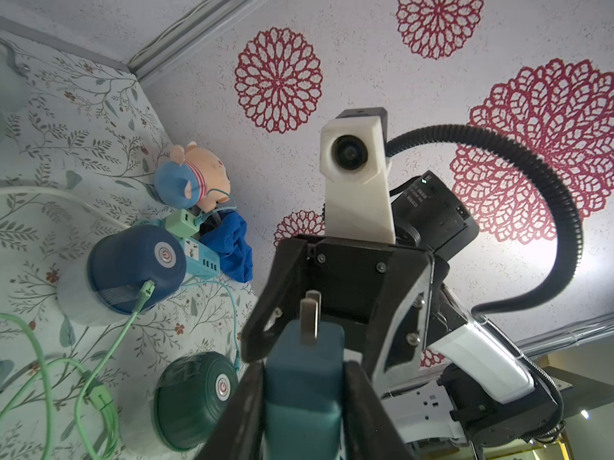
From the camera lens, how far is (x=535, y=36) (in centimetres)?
53.8

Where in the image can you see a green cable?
(116, 343)

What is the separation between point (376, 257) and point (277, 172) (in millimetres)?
535

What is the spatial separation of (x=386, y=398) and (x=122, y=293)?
416 mm

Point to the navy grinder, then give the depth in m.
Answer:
[132,266], 0.266 m

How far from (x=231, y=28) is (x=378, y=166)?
616 millimetres

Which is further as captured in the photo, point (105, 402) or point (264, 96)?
point (264, 96)

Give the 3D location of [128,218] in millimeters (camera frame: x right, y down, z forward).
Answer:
(-272, -16, 399)

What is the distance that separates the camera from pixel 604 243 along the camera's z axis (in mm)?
642

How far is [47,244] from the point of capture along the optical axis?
29.2 centimetres

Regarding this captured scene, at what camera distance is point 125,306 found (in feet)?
0.893

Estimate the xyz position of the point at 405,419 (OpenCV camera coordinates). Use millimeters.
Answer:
(154, 279, 409)

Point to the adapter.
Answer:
(304,382)

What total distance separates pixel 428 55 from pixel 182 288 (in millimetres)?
670

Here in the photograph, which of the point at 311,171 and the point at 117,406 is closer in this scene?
the point at 117,406

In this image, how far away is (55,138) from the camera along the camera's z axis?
1.126 ft

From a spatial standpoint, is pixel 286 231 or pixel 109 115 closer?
pixel 109 115

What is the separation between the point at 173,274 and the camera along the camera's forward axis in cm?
29.5

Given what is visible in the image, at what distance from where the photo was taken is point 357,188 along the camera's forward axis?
160 mm

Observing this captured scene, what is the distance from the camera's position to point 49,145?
0.332 metres
